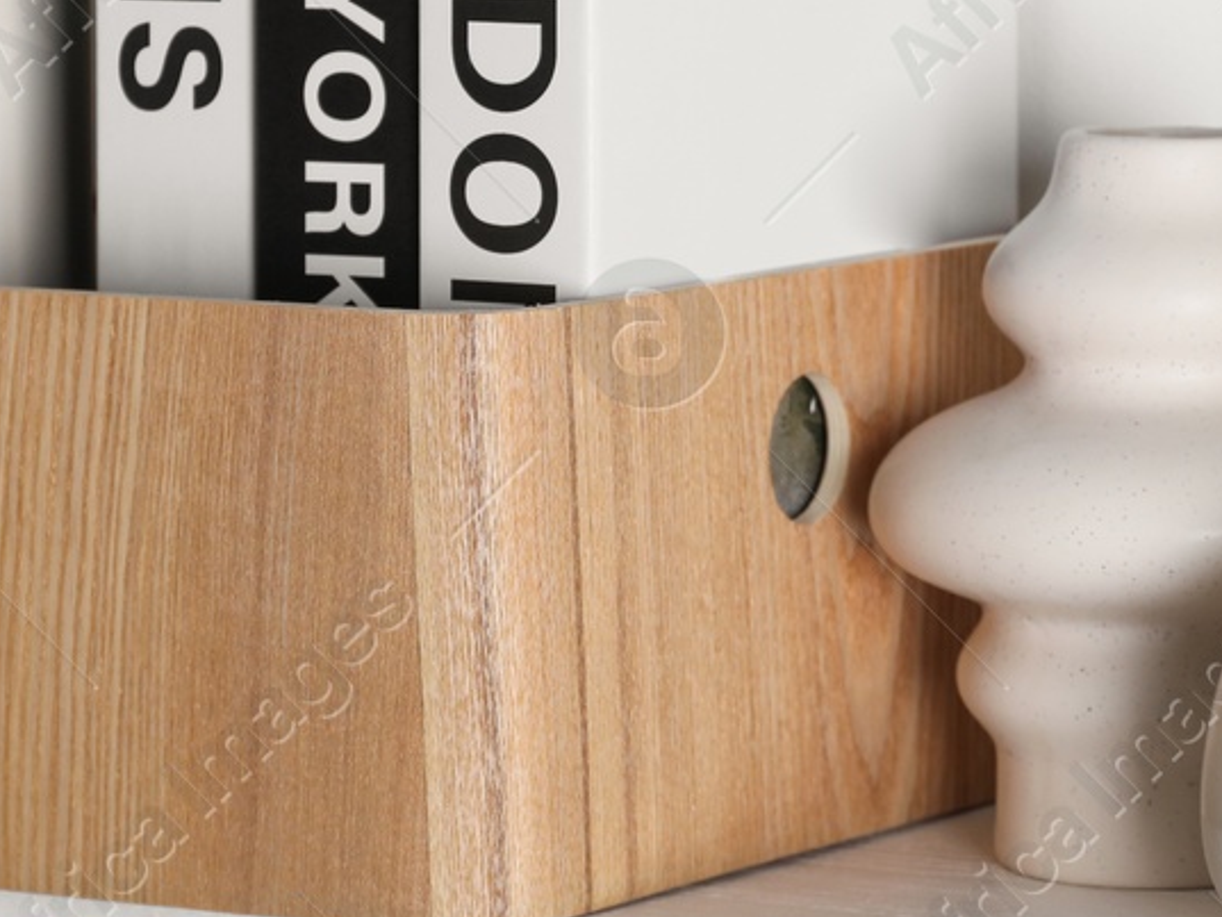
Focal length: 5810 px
the point at (1136,508) depth from viewpoint: 1.21 metres
the speckled ceramic vase @ (1129,488) depth from viewpoint: 1.21 metres
the wooden storage crate distance from viewpoint: 1.21 metres
the wooden storage crate @ (164,583) distance from the speckled ceramic vase @ (1129,488): 0.20 metres
the point at (1218,347) camera depth: 1.23 metres
